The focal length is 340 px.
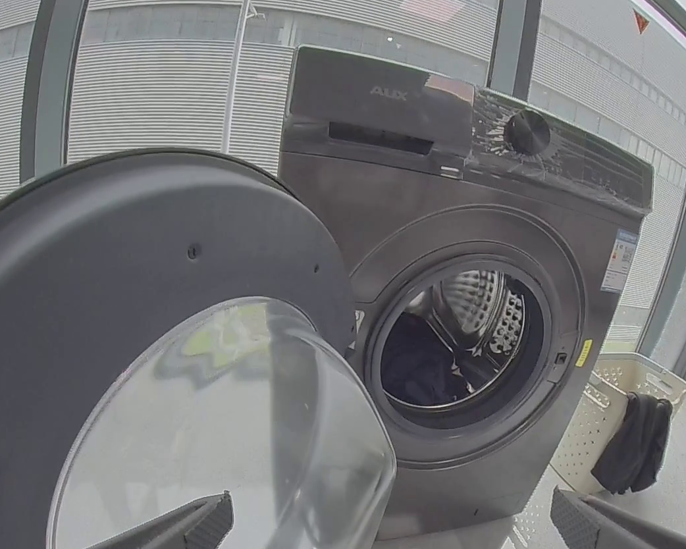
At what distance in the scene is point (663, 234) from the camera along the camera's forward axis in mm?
1465

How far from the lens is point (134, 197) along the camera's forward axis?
133 millimetres

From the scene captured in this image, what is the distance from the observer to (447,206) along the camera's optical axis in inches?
16.38

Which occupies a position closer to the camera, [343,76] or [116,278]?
[116,278]

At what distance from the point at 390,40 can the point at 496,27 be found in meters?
0.412

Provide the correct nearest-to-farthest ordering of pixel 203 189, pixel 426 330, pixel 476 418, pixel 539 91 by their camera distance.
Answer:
pixel 203 189
pixel 476 418
pixel 426 330
pixel 539 91

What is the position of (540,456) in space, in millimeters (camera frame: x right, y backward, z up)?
(414, -581, -378)

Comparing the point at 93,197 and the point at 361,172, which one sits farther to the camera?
the point at 361,172

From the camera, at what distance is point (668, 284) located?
1.513 metres

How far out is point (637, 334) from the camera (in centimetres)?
165.8

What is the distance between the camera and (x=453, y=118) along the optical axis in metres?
0.381

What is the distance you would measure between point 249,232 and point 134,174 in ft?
0.242

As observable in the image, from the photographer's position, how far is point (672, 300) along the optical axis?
1.474m

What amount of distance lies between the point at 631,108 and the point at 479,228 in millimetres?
1559

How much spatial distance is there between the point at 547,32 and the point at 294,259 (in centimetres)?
148.6

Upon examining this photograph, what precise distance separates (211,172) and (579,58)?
5.324 feet

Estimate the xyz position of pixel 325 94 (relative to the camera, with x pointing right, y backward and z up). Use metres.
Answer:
(-0.022, -0.358, 0.196)

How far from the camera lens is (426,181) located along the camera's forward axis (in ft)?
1.322

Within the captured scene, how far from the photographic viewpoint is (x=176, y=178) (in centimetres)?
15.3

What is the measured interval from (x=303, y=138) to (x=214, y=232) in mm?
238

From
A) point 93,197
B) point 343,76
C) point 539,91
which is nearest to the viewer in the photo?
point 93,197

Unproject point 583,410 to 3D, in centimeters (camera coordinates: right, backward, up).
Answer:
(64.7, -73.7, -35.4)

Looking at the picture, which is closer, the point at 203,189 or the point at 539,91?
the point at 203,189
